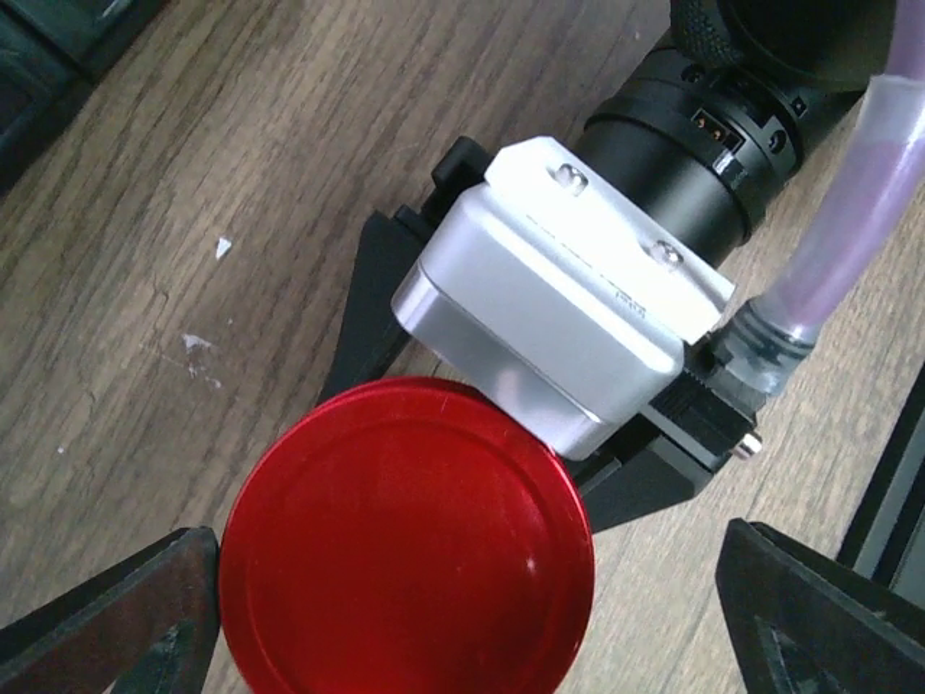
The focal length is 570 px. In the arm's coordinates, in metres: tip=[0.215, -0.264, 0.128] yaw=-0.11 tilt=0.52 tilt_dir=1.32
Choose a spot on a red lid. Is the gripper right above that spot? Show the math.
Red lid: pixel (409, 555)
Going straight down, the gripper lands at: (472, 558)
Error right in the image ≈ -0.011 m
Error up in the image ≈ 0.001 m
Image right, in the arm's axes = (cos(yaw), sin(yaw)) = (cos(-0.11), sin(-0.11)) = (0.994, -0.110)
Image up, in the arm's axes = (-sin(yaw), cos(yaw)) = (0.110, 0.994)
Move = error right × image right + error up × image up = -0.011 × (0.994, -0.110) + 0.001 × (0.110, 0.994) = (-0.011, 0.002) m
New position = tip + move = (0.215, -0.264) + (-0.011, 0.002) = (0.204, -0.262) m
Length of the move = √((-0.011)² + 0.002²) = 0.011 m
Lined up (within 0.02 m)? 0.011 < 0.02, so yes
